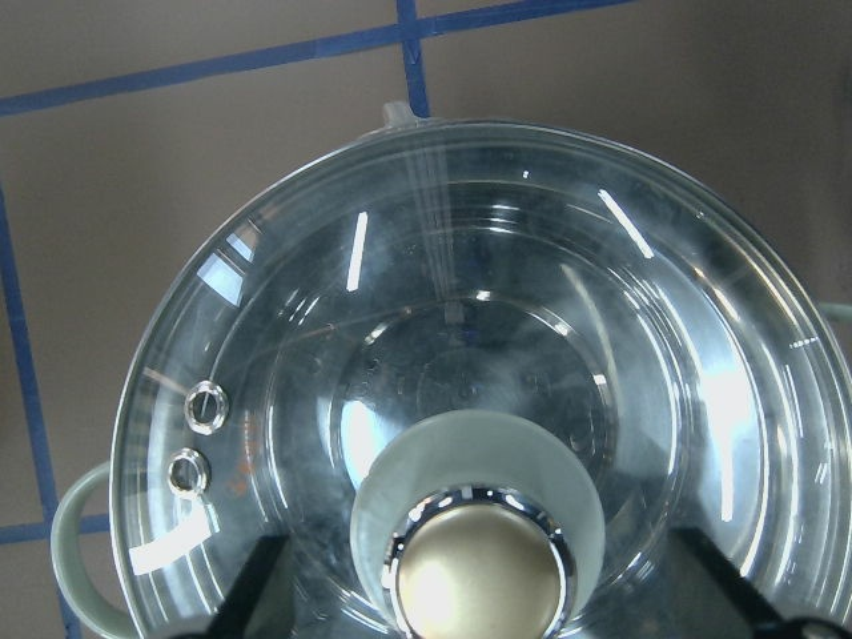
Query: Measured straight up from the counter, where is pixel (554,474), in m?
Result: 0.177
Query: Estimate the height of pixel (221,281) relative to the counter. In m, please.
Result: 0.130
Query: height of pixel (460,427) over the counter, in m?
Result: 0.173
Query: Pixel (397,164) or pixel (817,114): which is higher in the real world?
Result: pixel (397,164)
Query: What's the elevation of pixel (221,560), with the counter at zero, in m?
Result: 0.122
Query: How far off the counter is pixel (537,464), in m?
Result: 0.178
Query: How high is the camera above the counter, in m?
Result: 0.331
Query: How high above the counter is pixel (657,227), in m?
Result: 0.129
